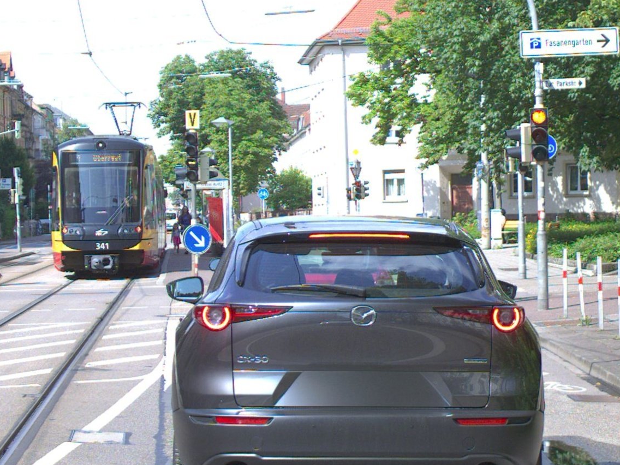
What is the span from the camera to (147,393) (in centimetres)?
1610

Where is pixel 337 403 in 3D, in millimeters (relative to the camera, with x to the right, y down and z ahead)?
(122, 772, 8512)

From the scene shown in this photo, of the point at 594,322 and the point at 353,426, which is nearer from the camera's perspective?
the point at 353,426

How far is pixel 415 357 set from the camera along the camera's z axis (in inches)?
332

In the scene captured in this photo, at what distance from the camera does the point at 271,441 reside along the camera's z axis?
8406 mm

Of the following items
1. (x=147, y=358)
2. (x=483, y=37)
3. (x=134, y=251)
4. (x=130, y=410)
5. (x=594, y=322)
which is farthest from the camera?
(x=483, y=37)

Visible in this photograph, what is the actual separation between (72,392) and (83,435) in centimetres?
289

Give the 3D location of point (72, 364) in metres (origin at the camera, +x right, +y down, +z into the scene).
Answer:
(-2.44, 1.34, 19.19)

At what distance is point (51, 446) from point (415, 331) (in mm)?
4534

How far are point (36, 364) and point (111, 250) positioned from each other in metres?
26.4

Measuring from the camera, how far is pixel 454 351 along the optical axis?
8428mm

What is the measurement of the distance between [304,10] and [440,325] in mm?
55052

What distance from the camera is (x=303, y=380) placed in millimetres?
8527

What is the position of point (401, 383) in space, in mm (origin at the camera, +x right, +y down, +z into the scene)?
(417, 682, 8488)

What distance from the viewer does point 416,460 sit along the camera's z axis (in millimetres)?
8378

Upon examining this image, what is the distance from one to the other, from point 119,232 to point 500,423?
1438 inches

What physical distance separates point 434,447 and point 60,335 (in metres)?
15.8

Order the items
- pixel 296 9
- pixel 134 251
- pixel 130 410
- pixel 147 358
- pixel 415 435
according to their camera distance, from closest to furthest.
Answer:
1. pixel 415 435
2. pixel 130 410
3. pixel 147 358
4. pixel 134 251
5. pixel 296 9

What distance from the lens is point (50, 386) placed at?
1661cm

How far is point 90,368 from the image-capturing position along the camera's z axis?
60.1 ft

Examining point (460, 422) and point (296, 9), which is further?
point (296, 9)

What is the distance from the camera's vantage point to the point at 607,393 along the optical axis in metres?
16.7

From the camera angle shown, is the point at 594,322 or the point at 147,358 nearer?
the point at 147,358
